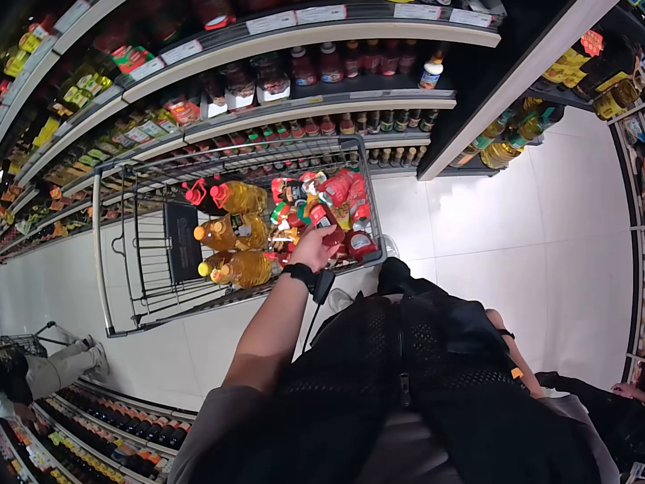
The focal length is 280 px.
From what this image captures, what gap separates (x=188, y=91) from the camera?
2.685 ft

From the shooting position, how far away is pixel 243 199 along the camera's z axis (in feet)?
2.984

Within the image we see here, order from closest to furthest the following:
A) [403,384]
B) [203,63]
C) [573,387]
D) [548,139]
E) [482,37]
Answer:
[403,384] → [482,37] → [203,63] → [573,387] → [548,139]

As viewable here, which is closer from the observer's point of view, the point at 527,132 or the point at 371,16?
the point at 371,16

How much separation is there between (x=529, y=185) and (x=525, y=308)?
32.28 inches

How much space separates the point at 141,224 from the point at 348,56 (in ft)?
2.548

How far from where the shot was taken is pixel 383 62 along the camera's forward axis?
0.672 meters

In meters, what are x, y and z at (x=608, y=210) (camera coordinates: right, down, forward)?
(2.019, -0.250, 1.133)

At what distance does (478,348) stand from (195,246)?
896mm

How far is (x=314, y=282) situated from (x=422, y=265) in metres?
1.118

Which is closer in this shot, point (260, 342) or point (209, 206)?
point (260, 342)

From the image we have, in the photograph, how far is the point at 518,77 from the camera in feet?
1.430

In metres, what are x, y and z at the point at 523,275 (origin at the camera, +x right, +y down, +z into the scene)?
(1.267, 0.211, 1.390)

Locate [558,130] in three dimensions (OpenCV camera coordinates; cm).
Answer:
(174.1, -88.1, 136.2)

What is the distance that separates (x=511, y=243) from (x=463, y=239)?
336mm

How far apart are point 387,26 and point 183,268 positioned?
2.905 ft

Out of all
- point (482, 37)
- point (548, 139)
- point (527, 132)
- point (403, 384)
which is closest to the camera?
point (403, 384)

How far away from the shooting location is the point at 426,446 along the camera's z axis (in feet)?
0.527

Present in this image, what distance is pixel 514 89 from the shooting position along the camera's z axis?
0.499 m

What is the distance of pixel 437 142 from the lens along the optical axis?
3.329 ft

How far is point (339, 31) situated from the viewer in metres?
0.428

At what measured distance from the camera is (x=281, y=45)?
470mm

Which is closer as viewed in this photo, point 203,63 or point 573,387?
point 203,63
